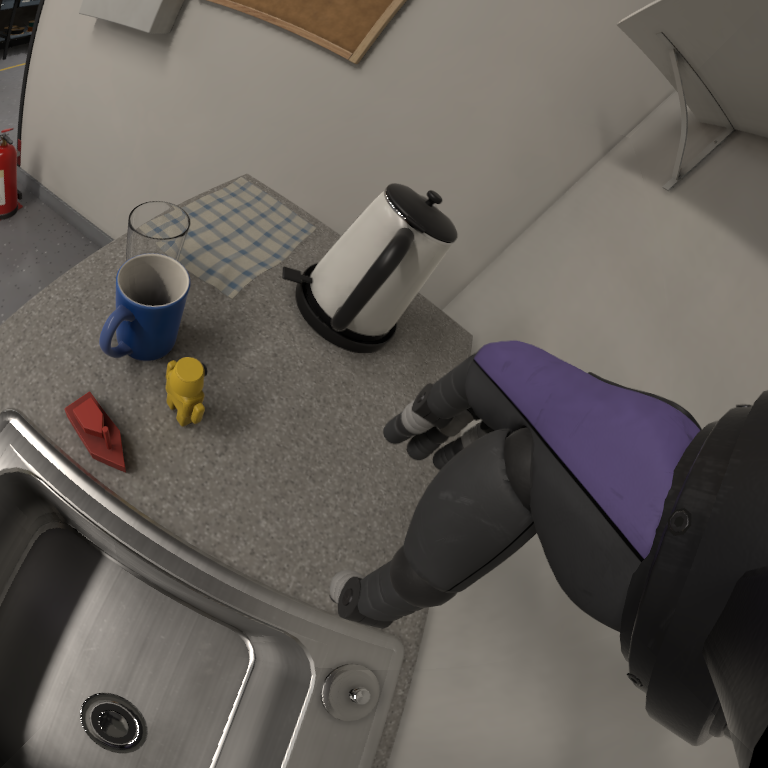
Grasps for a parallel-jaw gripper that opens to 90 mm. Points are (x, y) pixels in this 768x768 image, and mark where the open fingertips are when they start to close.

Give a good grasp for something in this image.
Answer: [[92, 462], [96, 391]]

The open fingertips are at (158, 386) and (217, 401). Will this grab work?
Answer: Yes

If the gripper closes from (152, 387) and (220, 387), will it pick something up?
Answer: Yes

